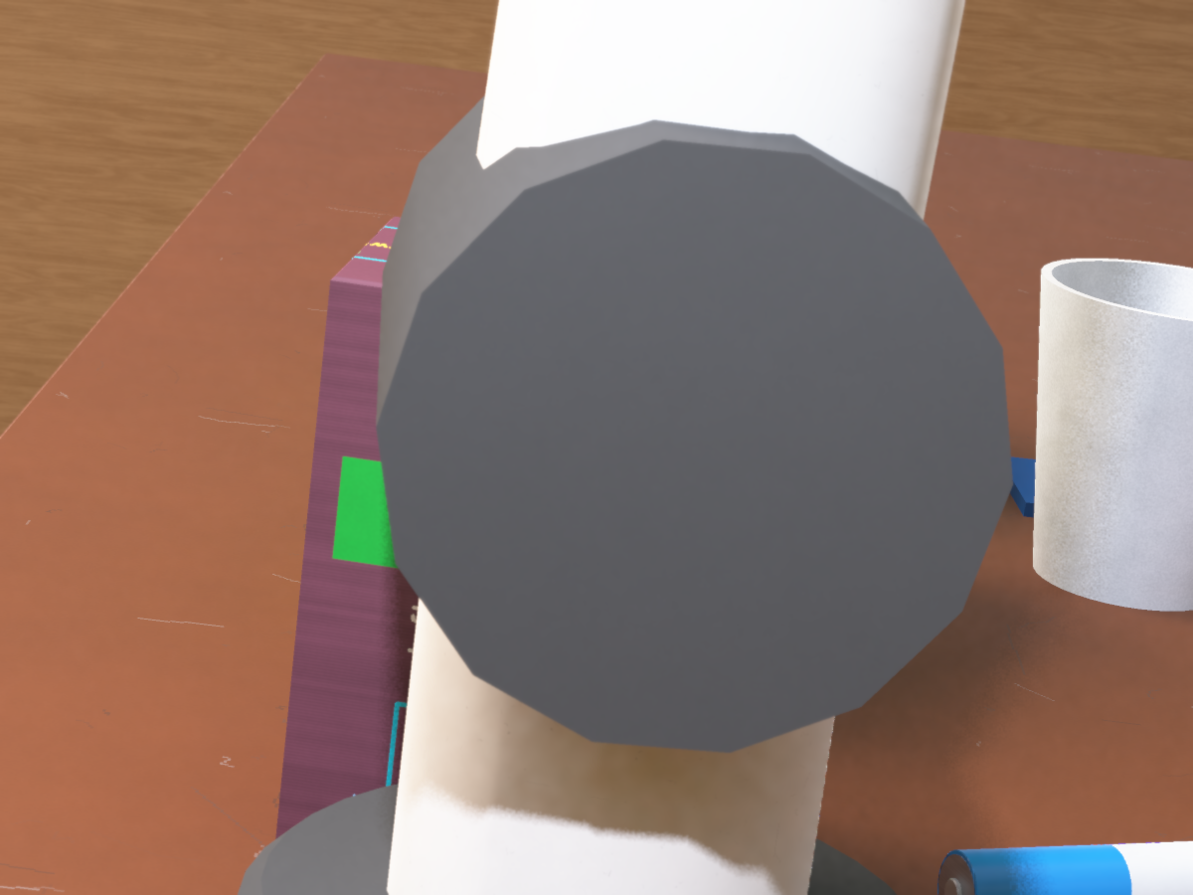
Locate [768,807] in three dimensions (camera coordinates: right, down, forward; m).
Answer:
(0.029, 0.061, 0.483)

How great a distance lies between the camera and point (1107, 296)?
0.882 m

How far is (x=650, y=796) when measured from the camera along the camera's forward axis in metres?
0.473

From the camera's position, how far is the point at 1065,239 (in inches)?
55.27

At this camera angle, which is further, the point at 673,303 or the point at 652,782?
the point at 652,782

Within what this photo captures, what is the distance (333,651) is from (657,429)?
17.3cm

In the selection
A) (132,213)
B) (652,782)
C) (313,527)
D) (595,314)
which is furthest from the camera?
(132,213)

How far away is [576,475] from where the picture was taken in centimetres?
44.0

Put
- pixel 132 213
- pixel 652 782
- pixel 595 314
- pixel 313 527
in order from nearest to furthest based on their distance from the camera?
pixel 595 314, pixel 652 782, pixel 313 527, pixel 132 213

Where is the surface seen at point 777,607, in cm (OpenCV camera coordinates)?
(2.8, 2.5, 44.8)

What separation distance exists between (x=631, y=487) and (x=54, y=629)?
31.5cm

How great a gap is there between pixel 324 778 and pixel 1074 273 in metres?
0.361

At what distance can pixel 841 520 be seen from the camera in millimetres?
445

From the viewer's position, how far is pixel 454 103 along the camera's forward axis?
157.2cm

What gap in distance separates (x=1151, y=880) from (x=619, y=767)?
0.618 feet

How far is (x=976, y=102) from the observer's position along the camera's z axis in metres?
3.535

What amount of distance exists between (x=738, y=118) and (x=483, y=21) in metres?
3.036

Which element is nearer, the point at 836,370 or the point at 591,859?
the point at 836,370

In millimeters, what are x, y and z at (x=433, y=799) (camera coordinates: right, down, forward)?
(-28, 60, 491)

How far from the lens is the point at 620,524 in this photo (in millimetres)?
443

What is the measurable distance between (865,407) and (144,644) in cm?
32.2

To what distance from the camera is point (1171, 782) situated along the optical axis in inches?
28.02

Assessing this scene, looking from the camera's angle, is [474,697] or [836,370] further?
[474,697]
